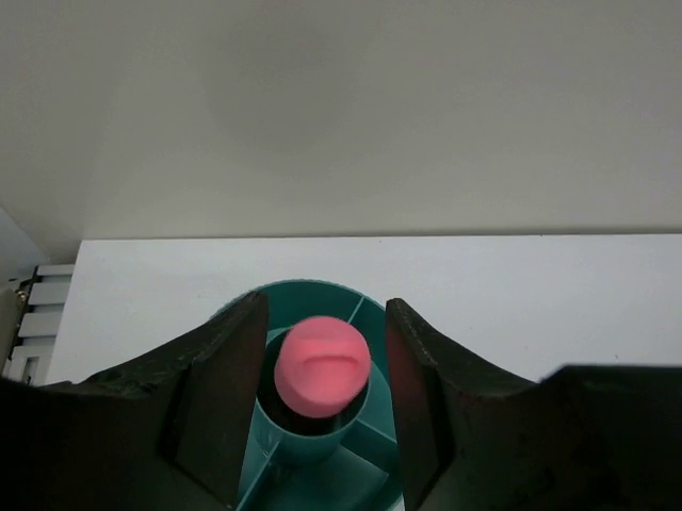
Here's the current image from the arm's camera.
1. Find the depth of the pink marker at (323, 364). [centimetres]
Maybe 18.6 centimetres.
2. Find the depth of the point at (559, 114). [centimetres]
Maybe 32.1 centimetres.
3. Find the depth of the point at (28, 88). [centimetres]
Maybe 25.3 centimetres.
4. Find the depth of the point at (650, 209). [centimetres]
Maybe 45.1 centimetres.
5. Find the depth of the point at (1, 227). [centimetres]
Maybe 33.9 centimetres.
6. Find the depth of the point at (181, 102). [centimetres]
Maybe 27.3 centimetres.
